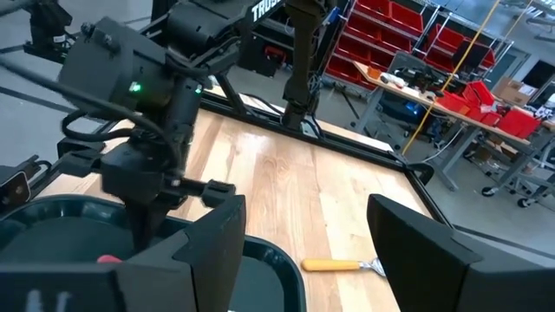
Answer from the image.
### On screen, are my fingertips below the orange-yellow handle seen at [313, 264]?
no

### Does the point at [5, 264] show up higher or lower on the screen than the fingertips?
lower

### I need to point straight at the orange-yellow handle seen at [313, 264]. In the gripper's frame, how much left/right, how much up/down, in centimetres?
right 4.0, then down 23.1

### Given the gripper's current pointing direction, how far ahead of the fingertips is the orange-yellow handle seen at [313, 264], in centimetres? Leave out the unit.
22.8

